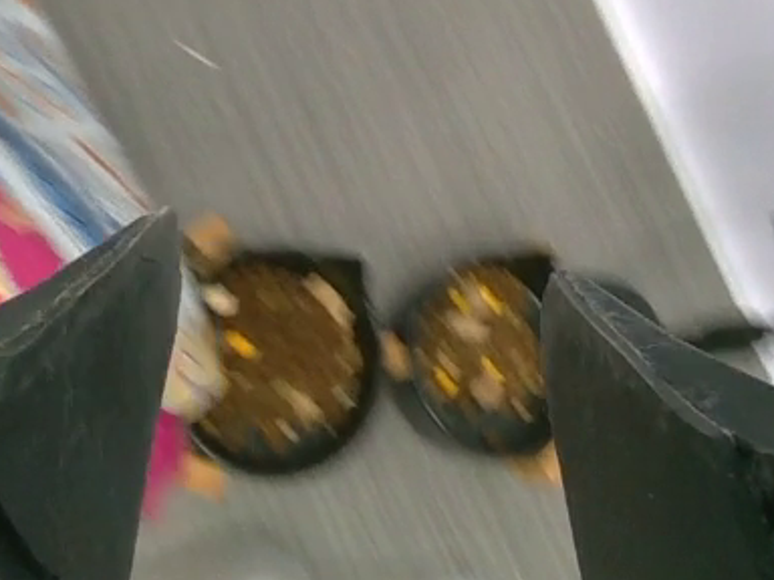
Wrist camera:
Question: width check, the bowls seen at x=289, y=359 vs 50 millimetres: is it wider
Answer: Yes

